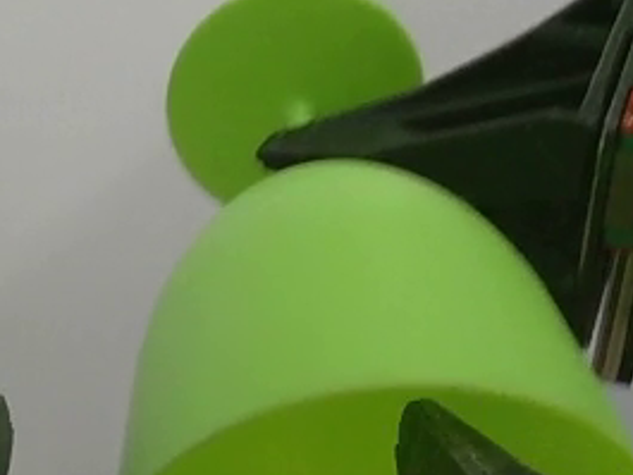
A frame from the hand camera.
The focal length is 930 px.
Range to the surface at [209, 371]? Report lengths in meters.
Approximately 0.140m.

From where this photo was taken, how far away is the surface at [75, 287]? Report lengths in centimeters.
Approximately 52.1cm.

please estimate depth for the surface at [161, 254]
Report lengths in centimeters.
Approximately 54.1cm.

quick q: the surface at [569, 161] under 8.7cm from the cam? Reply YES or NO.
NO.

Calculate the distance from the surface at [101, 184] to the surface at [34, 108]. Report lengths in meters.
Approximately 0.057m.

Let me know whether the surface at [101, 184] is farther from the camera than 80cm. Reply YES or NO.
NO.

